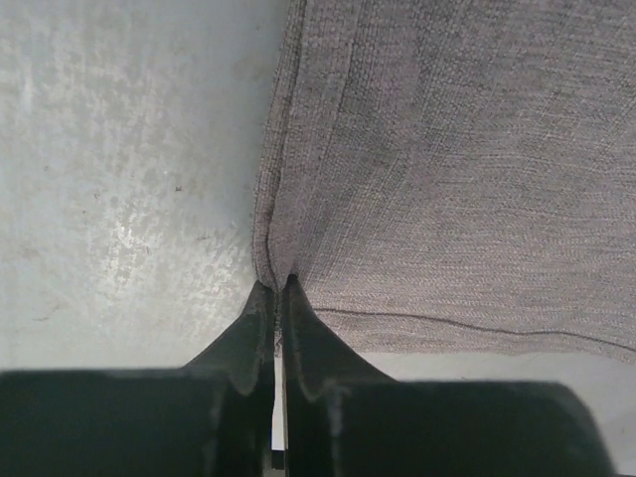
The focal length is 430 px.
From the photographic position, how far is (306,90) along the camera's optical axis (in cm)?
9.9

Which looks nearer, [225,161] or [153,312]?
[225,161]

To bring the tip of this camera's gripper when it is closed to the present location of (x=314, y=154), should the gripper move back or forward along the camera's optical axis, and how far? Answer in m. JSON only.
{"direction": "back", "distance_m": 0.037}

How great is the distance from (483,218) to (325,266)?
0.05 meters

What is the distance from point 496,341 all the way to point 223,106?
0.512ft

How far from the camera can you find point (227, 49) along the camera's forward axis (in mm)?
91

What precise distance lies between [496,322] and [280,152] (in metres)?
0.12

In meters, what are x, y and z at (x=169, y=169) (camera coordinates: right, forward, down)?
(-0.040, 0.111, -0.018)

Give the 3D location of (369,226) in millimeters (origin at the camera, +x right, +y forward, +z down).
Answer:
(15, 133, -4)

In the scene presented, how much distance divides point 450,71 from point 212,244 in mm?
82

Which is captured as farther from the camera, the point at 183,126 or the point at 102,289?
the point at 102,289

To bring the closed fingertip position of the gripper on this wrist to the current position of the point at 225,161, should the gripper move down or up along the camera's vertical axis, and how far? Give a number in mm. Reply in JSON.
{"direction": "up", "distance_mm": 37}

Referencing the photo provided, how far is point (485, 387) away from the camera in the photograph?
0.112 feet

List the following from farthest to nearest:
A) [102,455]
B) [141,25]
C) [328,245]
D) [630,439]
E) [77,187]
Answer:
1. [630,439]
2. [328,245]
3. [77,187]
4. [141,25]
5. [102,455]

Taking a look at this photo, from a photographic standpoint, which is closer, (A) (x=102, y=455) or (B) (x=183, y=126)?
(A) (x=102, y=455)

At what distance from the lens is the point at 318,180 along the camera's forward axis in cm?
11.8

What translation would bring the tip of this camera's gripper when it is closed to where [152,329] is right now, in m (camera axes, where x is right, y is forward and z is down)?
(-0.051, 0.013, 0.018)

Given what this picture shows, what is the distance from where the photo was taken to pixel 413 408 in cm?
3.3

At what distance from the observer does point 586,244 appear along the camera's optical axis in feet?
0.50

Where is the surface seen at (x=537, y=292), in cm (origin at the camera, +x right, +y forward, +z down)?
(8.3, 16.9, 2.1)

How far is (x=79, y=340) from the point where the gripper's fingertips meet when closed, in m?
0.09

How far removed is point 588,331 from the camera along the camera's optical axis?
0.636 ft

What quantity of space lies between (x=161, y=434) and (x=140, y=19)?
0.08 m

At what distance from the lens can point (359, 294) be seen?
15.9cm

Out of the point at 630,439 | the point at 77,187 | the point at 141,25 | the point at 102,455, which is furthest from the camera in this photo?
the point at 630,439

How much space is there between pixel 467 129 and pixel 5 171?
120mm

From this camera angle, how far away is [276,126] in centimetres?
10.5
